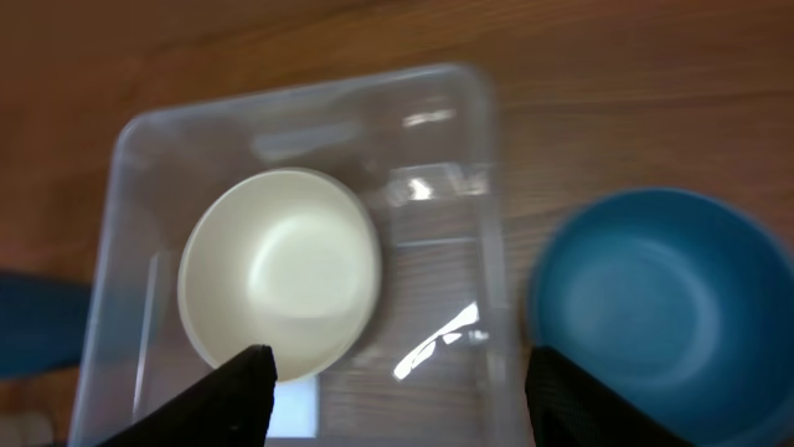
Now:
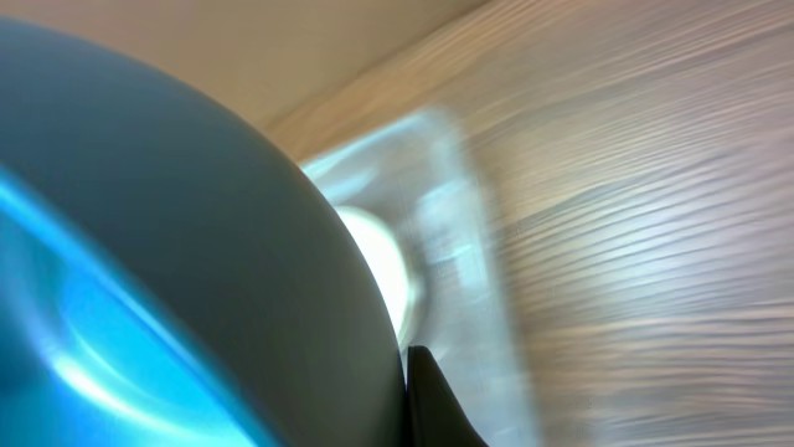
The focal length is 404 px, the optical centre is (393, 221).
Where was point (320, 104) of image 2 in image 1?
[290, 31]
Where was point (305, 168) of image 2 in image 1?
[255, 101]
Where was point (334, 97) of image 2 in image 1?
[311, 27]
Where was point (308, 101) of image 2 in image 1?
[274, 22]
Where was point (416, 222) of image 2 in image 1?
[391, 199]
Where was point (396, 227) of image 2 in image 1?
[364, 199]
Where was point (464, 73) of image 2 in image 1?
[479, 47]
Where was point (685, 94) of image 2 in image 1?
[705, 135]
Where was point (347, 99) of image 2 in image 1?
[328, 35]
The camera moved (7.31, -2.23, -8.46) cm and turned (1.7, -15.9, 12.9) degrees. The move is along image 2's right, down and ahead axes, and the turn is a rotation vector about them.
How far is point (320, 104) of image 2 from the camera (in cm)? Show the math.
In image 1: (290, 31)
Lens distortion: small
Without the rotation = (290, 31) rotated by (-1.7, 15.9, -12.9) degrees = (368, 67)
Parallax in x = 368 - 320 = 48 px
Pixels from centre = 368 - 393 = -25 px
Depth = (focal length × move right - pixels from centre × move ahead) / parallax = (404 × 7.31 - (-25) × (-8.46)) / 48 = (2953.24 - 211.5) / 48 = 2741.74 / 48 = 57.1 cm
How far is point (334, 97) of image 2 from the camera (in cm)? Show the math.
In image 1: (311, 27)
Lens distortion: small
Without the rotation = (311, 27) rotated by (-1.7, 15.9, -12.9) degrees = (386, 57)
Parallax in x = 386 - 334 = 52 px
Pixels from centre = 386 - 393 = -7 px
Depth = (focal length × move right - pixels from centre × move ahead) / parallax = (404 × 7.31 - (-7) × (-8.46)) / 52 = (2953.24 - 59.22) / 52 = 2894.02 / 52 = 55.7 cm
